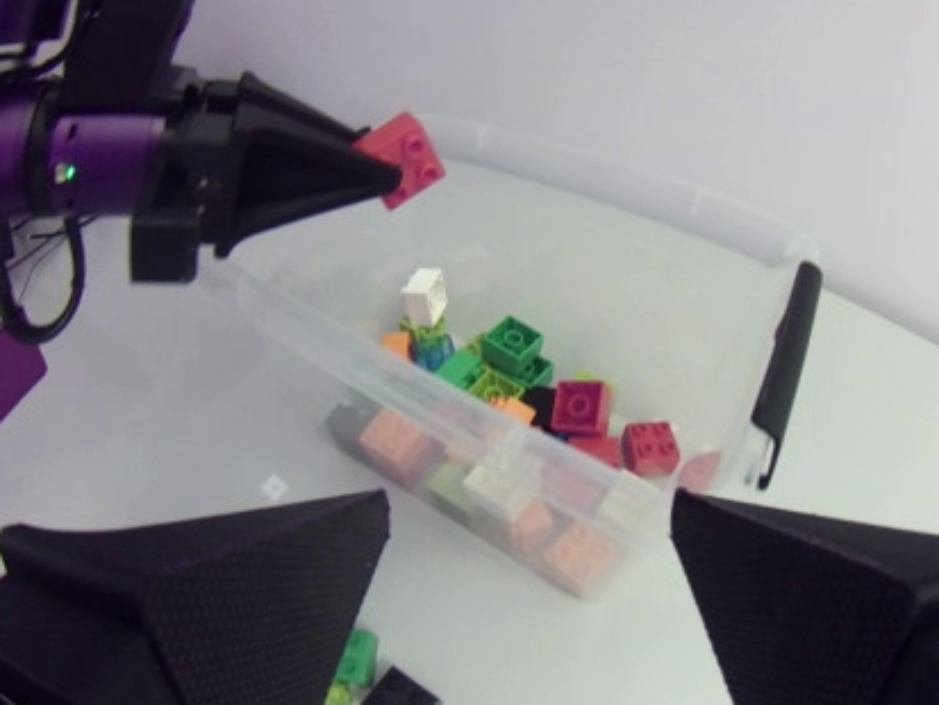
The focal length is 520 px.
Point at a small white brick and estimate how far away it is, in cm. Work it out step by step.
Position in the image: (424, 292)
Edge pixels: (418, 269), (431, 327)
Size in the image = √((431 − 418)² + (327 − 269)²) = 59 px
Actual size ≈ 4.4 cm
Depth = focal length × actual size / size in the image = 520 × 4.4 / 59 = 38.8 cm
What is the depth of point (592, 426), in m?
0.320
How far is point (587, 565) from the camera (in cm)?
23.1
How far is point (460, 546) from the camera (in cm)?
30.5
